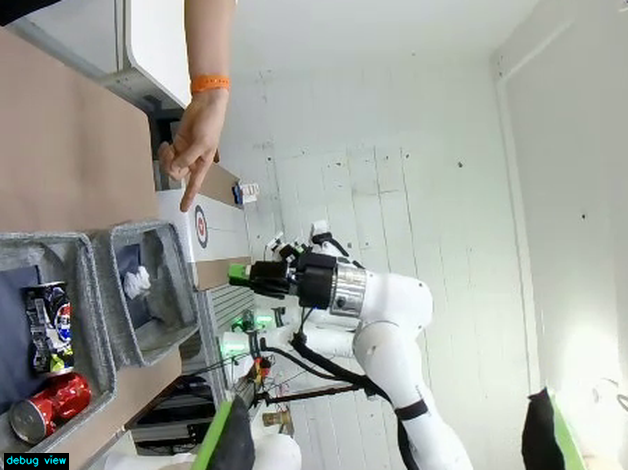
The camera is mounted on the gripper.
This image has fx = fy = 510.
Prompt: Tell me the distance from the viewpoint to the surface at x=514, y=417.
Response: About 11.4 feet.

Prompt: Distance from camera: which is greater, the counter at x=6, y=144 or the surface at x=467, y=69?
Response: The surface at x=467, y=69.

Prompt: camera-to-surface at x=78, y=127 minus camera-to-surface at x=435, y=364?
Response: About -9.0 feet.

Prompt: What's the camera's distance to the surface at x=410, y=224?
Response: About 11.5 feet.

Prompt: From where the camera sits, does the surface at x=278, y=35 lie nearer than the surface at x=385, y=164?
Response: Yes.

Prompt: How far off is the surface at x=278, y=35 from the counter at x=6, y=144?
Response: About 8.6 feet.

